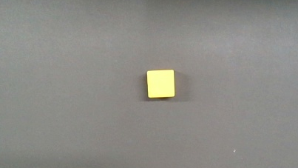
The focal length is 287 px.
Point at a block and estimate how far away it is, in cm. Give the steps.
Location: (161, 84)
Edge pixels: (146, 85), (175, 83)
Size in pixels = √((175 − 146)² + (85 − 83)²) = 29 px
Physical size ≈ 5.4 cm
Distance = focal length × physical size / size in pixels = 287 × 5.4 / 29 = 53.4 cm
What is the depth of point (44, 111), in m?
0.61
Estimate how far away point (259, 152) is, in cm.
60.2
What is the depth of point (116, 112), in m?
0.60
